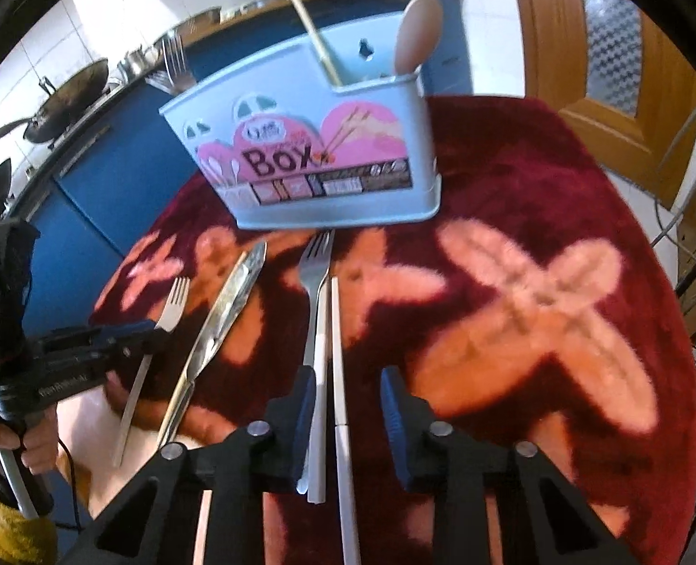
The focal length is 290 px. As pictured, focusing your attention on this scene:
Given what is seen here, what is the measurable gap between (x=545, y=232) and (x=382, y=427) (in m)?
0.166

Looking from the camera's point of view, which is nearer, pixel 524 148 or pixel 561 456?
pixel 561 456

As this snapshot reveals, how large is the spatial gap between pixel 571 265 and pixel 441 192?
115 millimetres

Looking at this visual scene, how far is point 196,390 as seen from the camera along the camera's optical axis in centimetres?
15.9

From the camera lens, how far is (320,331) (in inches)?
6.27

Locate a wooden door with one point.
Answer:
(602,64)

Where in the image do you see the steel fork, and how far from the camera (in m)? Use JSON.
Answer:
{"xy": [316, 274], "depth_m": 0.184}

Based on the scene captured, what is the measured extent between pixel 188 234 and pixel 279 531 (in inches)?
11.66

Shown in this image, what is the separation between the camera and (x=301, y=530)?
9.8 centimetres

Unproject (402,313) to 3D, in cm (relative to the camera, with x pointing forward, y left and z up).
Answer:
(15.8, -3.0, -1.7)

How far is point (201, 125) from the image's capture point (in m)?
0.170

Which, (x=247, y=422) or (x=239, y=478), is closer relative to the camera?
(x=239, y=478)

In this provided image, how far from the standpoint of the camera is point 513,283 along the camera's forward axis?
0.153m

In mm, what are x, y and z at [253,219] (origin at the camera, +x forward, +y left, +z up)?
(251, 85, 58)

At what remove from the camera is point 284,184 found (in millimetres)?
204

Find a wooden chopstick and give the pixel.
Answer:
(312, 32)

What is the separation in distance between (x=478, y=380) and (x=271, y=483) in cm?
10.0

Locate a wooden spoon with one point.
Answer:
(415, 32)

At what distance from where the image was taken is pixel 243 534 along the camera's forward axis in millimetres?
40

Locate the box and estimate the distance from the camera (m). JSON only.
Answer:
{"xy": [316, 161], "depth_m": 0.181}

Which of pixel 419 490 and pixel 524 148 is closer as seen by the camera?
pixel 419 490

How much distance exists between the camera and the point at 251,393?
0.490 ft
